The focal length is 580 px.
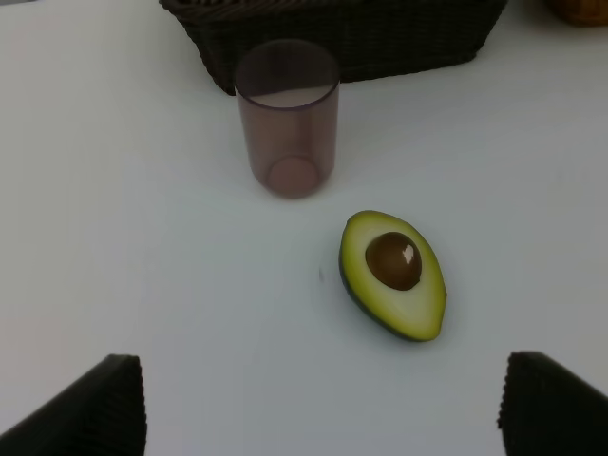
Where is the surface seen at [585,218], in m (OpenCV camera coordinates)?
(0.212, -0.004, 0.439)

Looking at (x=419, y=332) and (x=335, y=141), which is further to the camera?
(x=335, y=141)

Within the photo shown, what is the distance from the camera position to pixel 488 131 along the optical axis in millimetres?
492

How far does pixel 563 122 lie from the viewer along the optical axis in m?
0.499

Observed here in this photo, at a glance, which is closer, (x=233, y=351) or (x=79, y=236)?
(x=233, y=351)

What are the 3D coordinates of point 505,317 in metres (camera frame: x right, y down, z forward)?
(0.135, 0.063, 0.390)

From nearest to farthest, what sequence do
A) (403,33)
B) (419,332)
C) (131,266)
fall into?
1. (419,332)
2. (131,266)
3. (403,33)

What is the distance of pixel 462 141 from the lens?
0.485 m

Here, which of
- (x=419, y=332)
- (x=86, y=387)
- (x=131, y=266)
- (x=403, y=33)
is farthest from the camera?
(x=403, y=33)

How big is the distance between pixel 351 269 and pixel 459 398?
10.3 centimetres

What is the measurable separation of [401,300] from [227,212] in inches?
6.06

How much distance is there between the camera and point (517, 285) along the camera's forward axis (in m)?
0.405

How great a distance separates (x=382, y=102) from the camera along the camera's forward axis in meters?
0.512

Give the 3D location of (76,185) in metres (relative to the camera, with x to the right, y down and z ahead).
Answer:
(-0.177, -0.030, 0.451)

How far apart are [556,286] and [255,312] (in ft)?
0.688

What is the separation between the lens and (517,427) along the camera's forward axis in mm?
108

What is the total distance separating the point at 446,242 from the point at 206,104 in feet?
0.782

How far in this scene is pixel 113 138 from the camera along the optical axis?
480mm

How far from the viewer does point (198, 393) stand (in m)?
0.358

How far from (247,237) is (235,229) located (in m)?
0.012

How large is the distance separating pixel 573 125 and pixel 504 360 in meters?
0.234

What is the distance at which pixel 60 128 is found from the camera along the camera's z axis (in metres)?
0.486
